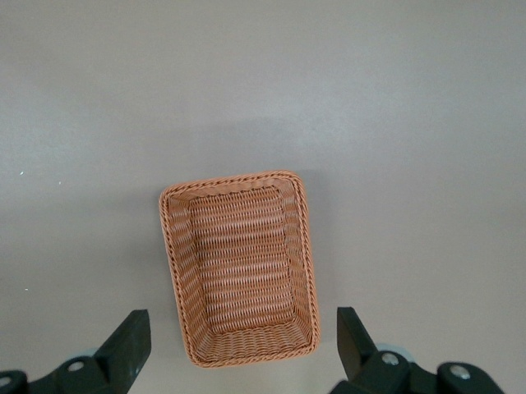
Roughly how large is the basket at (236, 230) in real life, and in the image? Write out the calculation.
True span ~ 32.3 cm
Edge pixels: (229, 177), (254, 362)
Span in the image = sqrt((254 - 229)**2 + (362 - 177)**2) = 187 px
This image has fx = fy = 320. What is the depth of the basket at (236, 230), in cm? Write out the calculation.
Distance = focal length * true span / span in the image = 320 * 32.3 / 187 = 55.3 cm
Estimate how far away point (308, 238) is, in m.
0.544
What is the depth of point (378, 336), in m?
0.625
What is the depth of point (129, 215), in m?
0.586
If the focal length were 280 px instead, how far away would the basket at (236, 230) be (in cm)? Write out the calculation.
Distance = focal length * true span / span in the image = 280 * 32.3 / 187 = 48.4 cm
